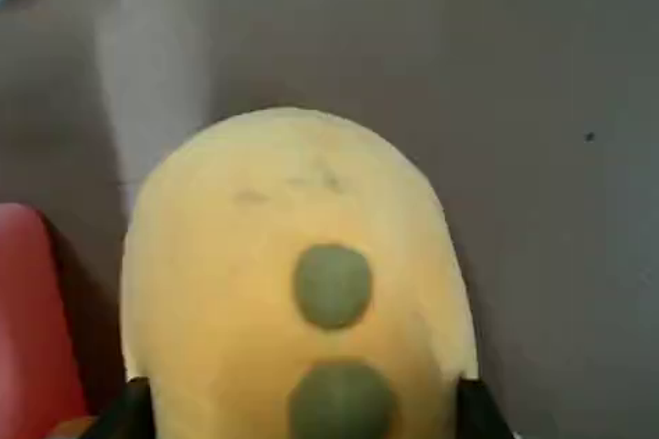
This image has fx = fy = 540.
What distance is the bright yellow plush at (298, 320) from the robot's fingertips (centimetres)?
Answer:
It measures 3.9cm.
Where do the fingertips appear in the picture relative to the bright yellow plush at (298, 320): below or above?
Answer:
In the picture, the fingertips are below the bright yellow plush at (298, 320).
